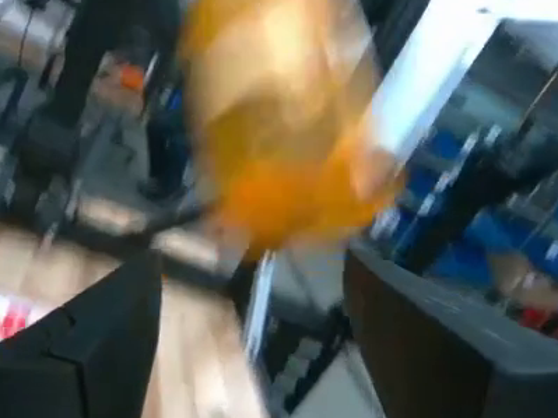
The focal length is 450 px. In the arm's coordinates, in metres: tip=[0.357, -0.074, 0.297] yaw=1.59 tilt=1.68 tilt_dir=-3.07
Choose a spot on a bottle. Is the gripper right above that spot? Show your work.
Bottle: at (279, 102)
Where the gripper would land: (259, 270)
Error right in the image ≈ -0.015 m (as if seen from straight overhead; perspective puts the point's pixel right of the landing spot)
Error up in the image ≈ 0.006 m
Image right, in the arm's axes = (cos(yaw), sin(yaw)) = (cos(1.59), sin(1.59)) = (-0.019, 1.000)
Image up, in the arm's axes = (-sin(yaw), cos(yaw)) = (-1.000, -0.019)
Move = error right × image right + error up × image up = -0.015 × (-0.019, 1.000) + 0.006 × (-1.000, -0.019) = (-0.006, -0.015) m
New position = tip + move = (0.357, -0.074) + (-0.006, -0.015) = (0.351, -0.089) m
Distance to move = √((-0.006)² + (-0.015)²) = 0.016 m
Lined up (within 0.02 m)? 0.016 < 0.02, so yes
